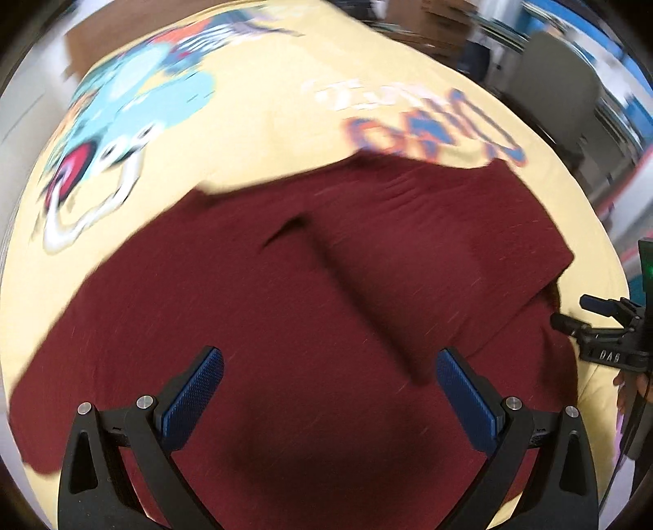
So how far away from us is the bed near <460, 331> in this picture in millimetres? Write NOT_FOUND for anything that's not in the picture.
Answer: NOT_FOUND
which one is more distant the spot at <213, 449> or the yellow printed cloth near <261, 122>
Write NOT_FOUND for anything that's not in the picture.
Answer: The farther one is the yellow printed cloth near <261, 122>.
what is distance between the spot at <158, 455> and the small dark red knit sweater near <285, 309>
[millimetres]
Write NOT_FOUND for anything that's not in the picture.
Answer: roughly 160 mm
